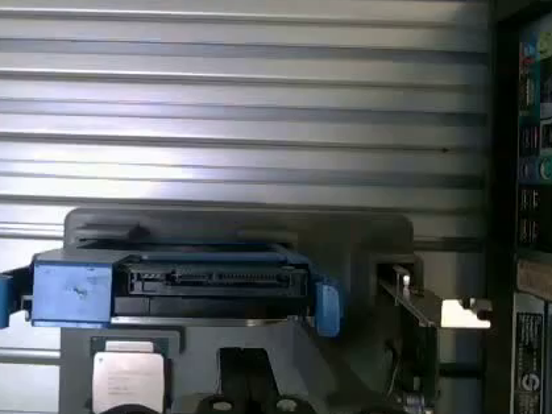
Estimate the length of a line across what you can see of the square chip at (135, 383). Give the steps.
Actual size ~ 4.3 cm
Edge pixels: (92, 383), (165, 383)
Size in pixels = 165 - 92 = 73 px
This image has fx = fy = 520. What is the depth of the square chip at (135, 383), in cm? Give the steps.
Distance = focal length * actual size / size in pixels = 520 * 4.3 / 73 = 30.6 cm
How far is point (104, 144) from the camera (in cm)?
33.0
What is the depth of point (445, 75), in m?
0.33
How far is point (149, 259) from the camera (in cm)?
19.2
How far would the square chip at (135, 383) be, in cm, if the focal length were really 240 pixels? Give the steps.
Distance = focal length * actual size / size in pixels = 240 * 4.3 / 73 = 14.1 cm
